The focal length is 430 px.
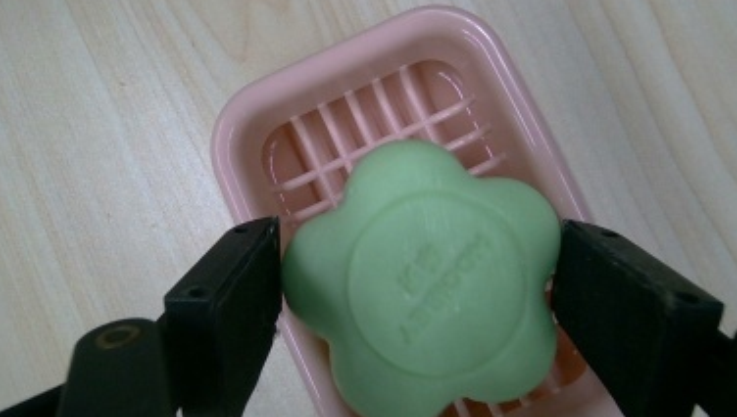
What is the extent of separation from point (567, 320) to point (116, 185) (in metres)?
0.149

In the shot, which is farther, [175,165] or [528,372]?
[175,165]

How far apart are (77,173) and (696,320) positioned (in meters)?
0.180

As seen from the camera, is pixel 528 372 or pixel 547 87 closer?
pixel 528 372

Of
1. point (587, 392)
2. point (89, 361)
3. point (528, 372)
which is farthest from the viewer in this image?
point (587, 392)

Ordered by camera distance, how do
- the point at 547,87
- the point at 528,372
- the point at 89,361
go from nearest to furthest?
the point at 89,361 → the point at 528,372 → the point at 547,87

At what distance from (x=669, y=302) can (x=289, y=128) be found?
0.334 feet

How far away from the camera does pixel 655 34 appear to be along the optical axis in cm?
14.3

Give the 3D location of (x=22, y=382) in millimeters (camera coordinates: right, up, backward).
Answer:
(-120, -61, -148)

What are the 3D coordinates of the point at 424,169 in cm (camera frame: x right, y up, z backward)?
(1.1, 0.8, -8.2)

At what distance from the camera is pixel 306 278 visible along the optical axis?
0.264ft

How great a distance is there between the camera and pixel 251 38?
0.152m

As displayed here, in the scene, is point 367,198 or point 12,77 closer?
point 367,198

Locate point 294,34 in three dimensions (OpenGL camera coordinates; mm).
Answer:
(-26, 61, -151)

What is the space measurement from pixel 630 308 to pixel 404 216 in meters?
0.043

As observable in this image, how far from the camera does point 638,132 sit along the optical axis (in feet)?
0.463

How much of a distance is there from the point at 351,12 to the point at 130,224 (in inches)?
4.23

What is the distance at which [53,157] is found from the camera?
0.504 ft

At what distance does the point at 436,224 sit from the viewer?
90mm

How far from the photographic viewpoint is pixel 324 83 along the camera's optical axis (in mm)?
117

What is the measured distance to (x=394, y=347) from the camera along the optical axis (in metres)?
0.090

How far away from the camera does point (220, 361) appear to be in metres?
0.066

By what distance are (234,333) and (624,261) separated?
0.221 feet
